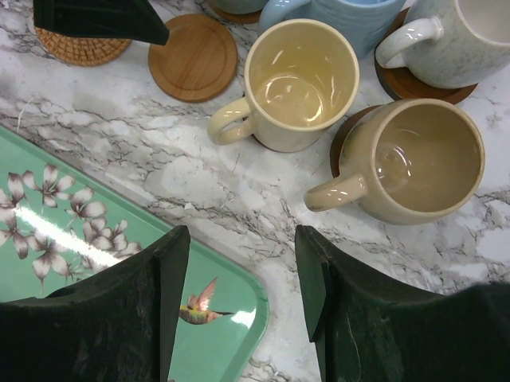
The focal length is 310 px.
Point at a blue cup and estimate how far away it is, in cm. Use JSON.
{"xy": [363, 20], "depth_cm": 24.4}
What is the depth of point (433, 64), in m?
0.266
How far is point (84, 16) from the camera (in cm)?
20.9
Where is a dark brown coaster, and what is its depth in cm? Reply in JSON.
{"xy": [399, 83], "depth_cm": 30.9}
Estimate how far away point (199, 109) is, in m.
0.319
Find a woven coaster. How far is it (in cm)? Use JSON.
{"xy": [82, 52], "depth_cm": 31.3}
